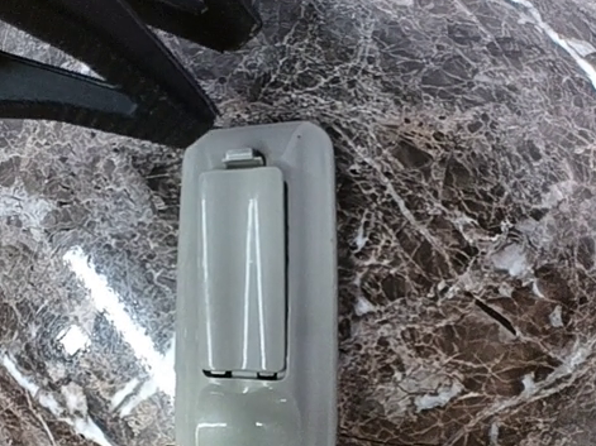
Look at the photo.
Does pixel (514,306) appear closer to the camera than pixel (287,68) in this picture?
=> Yes
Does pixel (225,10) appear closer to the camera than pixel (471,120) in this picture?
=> Yes
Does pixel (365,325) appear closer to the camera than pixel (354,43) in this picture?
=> Yes
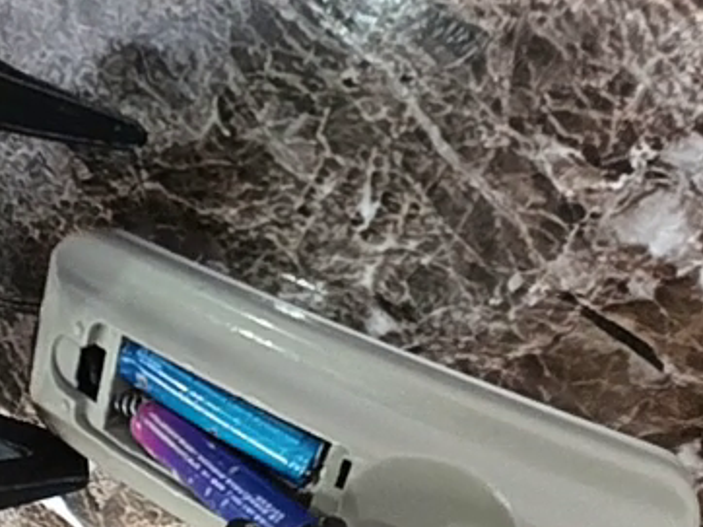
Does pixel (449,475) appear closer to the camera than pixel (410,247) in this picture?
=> Yes
